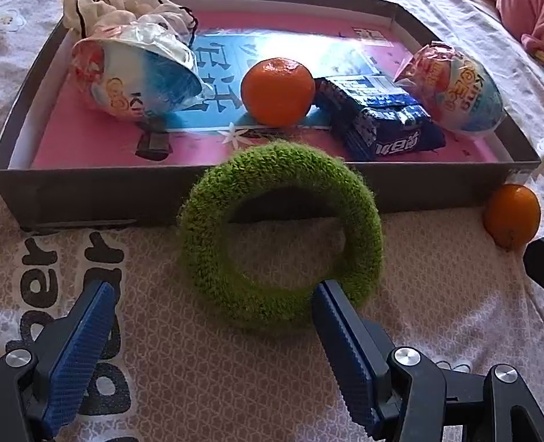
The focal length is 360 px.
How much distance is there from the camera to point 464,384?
76 millimetres

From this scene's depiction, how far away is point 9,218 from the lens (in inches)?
5.09

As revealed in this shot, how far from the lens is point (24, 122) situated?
14.2 centimetres

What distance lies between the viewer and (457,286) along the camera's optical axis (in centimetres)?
16.5

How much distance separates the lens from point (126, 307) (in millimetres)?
126

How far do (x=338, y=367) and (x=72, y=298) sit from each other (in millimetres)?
99

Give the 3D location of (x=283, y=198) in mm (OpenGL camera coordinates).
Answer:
(5, 9, -151)

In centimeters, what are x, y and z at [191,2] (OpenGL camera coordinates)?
(-6.5, 19.0, -26.7)

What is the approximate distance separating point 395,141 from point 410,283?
0.077 m

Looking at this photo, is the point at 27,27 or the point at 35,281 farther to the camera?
the point at 27,27

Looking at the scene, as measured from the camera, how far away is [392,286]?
0.157 metres

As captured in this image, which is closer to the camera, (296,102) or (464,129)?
(296,102)

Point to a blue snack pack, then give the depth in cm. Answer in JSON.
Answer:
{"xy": [383, 124], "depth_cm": 17.5}

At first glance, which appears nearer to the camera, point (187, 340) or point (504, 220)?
point (187, 340)

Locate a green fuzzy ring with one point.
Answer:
(281, 237)

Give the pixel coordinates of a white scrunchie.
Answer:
(118, 4)

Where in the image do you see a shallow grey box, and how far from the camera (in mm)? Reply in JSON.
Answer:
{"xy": [83, 194], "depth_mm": 128}

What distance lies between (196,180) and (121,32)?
0.287 ft

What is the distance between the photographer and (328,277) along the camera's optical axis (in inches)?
5.47

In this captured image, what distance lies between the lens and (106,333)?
0.102 metres

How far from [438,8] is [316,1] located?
267 mm
